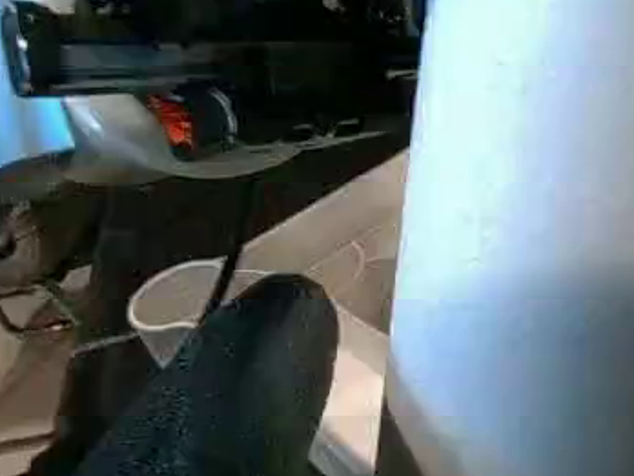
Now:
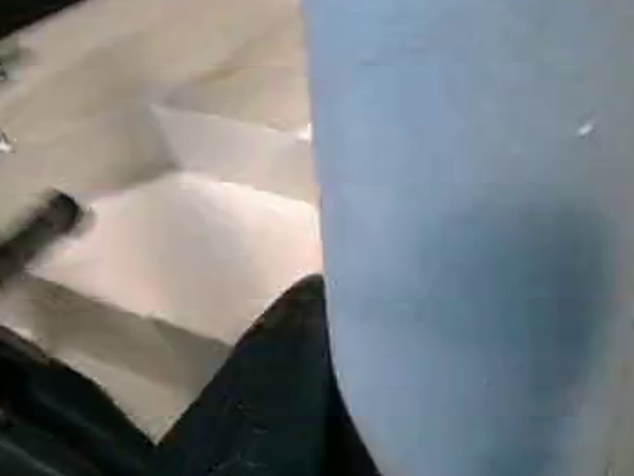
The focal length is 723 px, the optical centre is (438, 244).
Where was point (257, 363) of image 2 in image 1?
on the gripper
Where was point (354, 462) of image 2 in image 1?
on the gripper
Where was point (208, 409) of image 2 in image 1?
on the gripper
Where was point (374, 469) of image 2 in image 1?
on the gripper
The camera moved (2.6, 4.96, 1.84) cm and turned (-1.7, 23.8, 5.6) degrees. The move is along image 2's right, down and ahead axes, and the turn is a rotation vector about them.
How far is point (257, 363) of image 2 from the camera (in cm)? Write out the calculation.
Match in image 1: it moves with the camera, so can't triangulate
Depth ≈ 7.2 cm
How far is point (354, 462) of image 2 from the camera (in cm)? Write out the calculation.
Match in image 1: it moves with the camera, so can't triangulate
Depth ≈ 7.3 cm
